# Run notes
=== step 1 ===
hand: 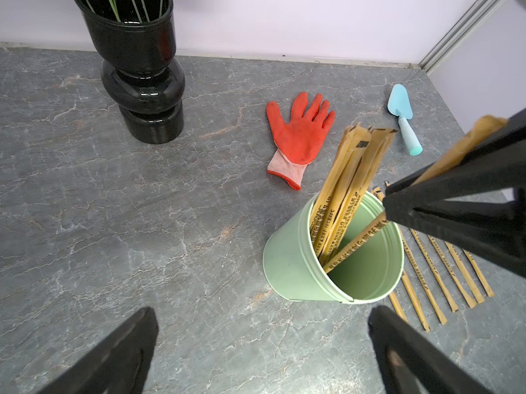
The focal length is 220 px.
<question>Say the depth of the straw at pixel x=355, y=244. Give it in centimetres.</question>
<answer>19 centimeters</answer>
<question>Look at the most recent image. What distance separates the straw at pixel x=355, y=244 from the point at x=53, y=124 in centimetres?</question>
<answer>45 centimeters</answer>
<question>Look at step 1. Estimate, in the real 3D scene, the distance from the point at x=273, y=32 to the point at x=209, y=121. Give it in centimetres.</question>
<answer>26 centimeters</answer>
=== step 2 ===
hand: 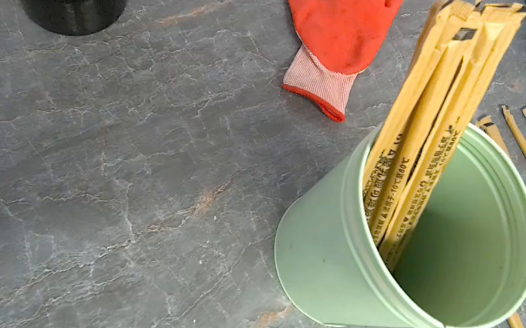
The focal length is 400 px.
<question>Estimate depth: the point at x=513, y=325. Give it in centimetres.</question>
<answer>37 centimeters</answer>
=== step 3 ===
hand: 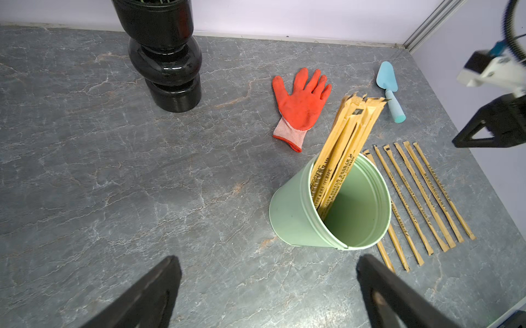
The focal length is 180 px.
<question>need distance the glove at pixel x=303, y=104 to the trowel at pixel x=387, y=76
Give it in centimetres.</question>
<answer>31 centimeters</answer>
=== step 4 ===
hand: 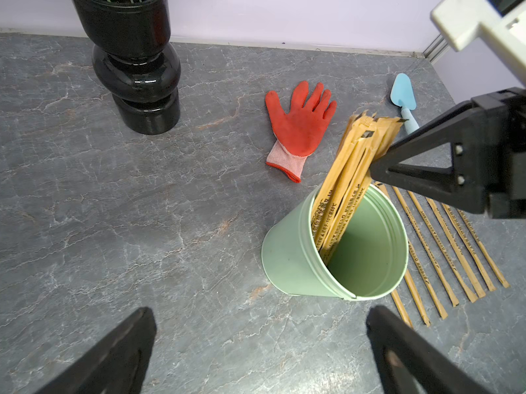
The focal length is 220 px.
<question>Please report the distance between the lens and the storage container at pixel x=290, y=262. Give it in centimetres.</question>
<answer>23 centimeters</answer>
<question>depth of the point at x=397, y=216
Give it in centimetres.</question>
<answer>22 centimeters</answer>
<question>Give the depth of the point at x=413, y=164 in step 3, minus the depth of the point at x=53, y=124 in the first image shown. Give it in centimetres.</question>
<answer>13 centimeters</answer>
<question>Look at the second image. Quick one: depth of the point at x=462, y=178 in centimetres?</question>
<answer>25 centimeters</answer>
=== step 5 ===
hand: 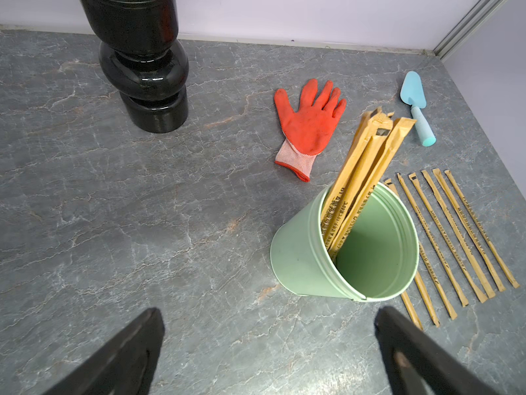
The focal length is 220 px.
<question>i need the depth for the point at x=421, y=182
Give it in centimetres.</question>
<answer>45 centimeters</answer>
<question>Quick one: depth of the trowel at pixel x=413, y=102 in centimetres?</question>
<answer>52 centimeters</answer>
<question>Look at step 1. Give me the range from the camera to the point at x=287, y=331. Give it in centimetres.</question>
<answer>31 centimeters</answer>
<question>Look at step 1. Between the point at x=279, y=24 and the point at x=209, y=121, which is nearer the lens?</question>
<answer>the point at x=209, y=121</answer>
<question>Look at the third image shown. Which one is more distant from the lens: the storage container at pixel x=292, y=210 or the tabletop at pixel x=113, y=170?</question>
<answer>the tabletop</answer>
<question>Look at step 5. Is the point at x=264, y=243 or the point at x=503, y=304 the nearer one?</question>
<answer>the point at x=264, y=243</answer>
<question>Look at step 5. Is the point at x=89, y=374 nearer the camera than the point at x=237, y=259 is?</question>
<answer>yes</answer>
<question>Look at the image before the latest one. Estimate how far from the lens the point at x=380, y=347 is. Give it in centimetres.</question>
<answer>9 centimeters</answer>
